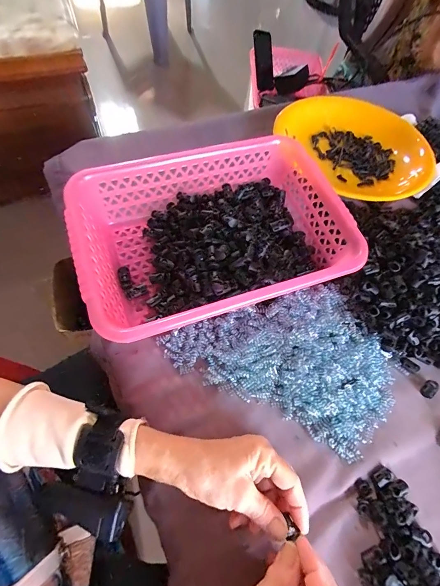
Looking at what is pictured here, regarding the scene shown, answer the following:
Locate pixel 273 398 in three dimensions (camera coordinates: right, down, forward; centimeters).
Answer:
(5.8, 11.5, 34.0)

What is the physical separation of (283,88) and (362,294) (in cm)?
83.4

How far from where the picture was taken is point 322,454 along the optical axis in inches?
12.63

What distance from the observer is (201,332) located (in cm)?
35.8

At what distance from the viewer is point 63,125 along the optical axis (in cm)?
84.8

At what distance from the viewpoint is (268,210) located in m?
0.426

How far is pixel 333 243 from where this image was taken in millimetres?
388

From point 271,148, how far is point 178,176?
0.133m

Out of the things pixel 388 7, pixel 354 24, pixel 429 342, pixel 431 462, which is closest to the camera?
pixel 431 462

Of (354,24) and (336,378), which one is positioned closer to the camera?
(336,378)

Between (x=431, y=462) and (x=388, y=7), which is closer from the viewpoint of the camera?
(x=431, y=462)

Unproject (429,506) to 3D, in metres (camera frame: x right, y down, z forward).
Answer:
(0.208, 0.213, 0.311)

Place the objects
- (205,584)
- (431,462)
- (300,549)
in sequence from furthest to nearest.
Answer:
(431,462) → (205,584) → (300,549)

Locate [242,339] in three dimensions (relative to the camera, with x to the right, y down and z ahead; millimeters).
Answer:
(25, 53, 352)

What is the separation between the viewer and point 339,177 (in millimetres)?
486

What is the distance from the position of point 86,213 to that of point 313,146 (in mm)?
379

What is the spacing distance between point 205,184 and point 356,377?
1.013 ft

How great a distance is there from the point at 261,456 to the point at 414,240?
1.014 feet

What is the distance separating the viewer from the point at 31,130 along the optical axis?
823 mm

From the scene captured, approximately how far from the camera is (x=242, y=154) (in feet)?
1.371

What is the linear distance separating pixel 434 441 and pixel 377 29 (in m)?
0.900

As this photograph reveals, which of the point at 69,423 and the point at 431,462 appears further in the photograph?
the point at 431,462

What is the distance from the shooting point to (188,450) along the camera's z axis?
0.263 metres
